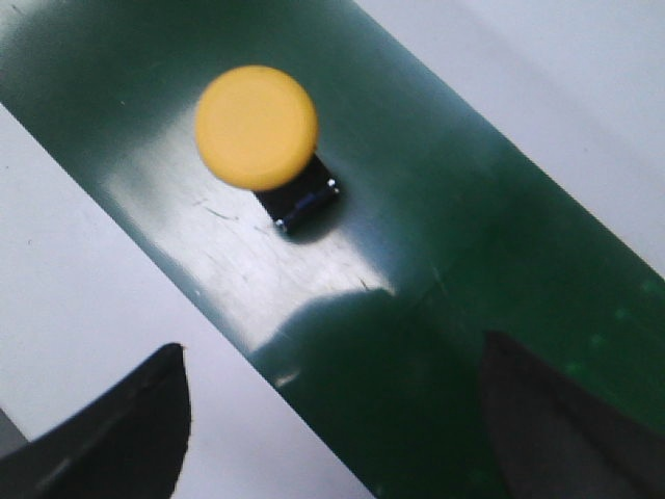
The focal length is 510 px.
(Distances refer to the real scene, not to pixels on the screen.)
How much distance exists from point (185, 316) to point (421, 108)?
172 millimetres

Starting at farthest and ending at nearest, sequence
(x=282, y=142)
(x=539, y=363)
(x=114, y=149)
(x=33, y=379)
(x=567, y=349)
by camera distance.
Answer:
(x=33, y=379), (x=114, y=149), (x=567, y=349), (x=282, y=142), (x=539, y=363)

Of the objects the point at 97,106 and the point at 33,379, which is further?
the point at 33,379

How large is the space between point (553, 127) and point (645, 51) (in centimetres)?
7.2

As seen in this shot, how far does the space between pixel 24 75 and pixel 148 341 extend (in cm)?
14.9

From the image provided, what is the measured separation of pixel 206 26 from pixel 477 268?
164mm

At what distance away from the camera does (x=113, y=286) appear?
0.970ft

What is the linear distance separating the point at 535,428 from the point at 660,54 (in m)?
0.297

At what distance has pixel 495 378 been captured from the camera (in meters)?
0.106

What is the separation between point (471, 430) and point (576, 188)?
0.508 feet

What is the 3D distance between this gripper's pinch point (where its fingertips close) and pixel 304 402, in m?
0.105

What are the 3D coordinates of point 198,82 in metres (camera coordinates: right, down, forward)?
(-0.059, -0.071, 0.235)

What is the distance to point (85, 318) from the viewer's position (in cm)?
29.4

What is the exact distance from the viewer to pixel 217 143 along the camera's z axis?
131 millimetres

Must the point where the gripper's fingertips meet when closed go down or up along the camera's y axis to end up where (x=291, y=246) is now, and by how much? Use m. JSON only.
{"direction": "up", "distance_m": 0.028}

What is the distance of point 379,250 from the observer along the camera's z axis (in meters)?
0.221

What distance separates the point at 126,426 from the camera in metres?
0.083

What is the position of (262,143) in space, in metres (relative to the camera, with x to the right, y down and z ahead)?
(-0.017, -0.024, 0.130)

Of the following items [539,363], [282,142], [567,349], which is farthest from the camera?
[567,349]

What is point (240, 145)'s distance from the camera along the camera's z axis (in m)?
0.130

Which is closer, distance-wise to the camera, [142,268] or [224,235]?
[224,235]

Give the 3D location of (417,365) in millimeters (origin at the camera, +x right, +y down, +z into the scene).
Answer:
(37, 53, 214)

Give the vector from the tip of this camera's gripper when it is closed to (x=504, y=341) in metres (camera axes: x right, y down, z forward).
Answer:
(0.034, -0.010, -0.009)

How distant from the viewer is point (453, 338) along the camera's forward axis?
0.705 feet

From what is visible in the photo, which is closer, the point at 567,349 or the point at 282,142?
the point at 282,142

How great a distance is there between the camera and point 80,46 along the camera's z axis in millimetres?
240

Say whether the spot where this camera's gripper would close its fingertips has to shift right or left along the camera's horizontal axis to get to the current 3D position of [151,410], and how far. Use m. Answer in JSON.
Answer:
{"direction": "left", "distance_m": 0.035}
